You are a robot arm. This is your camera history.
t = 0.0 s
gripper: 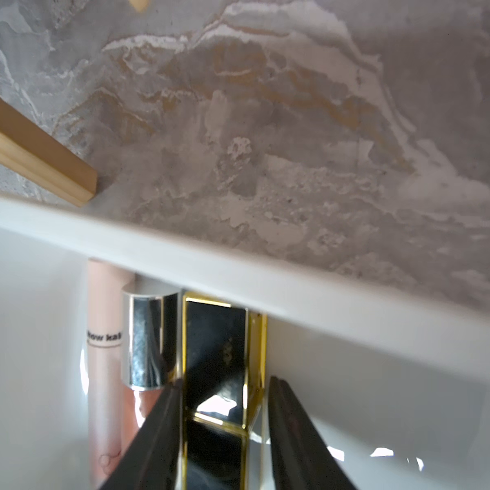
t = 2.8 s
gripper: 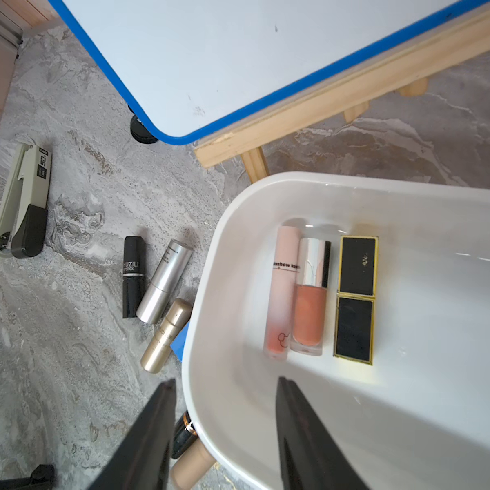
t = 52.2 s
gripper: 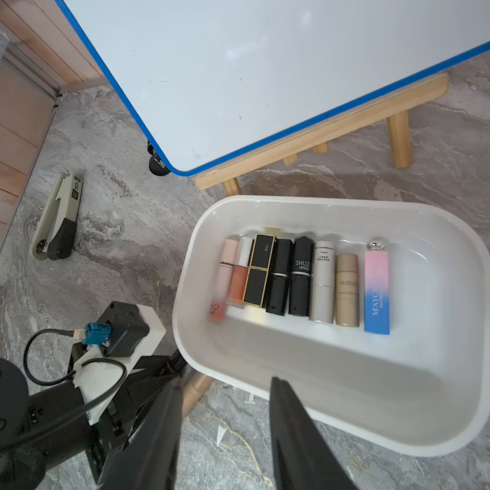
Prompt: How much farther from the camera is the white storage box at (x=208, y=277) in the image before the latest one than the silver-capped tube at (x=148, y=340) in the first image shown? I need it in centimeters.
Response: 8.2 centimeters.

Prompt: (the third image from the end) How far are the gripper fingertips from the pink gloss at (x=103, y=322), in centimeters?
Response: 5.9 centimeters.

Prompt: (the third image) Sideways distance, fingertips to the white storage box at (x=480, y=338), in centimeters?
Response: Right: 16.3 centimeters.

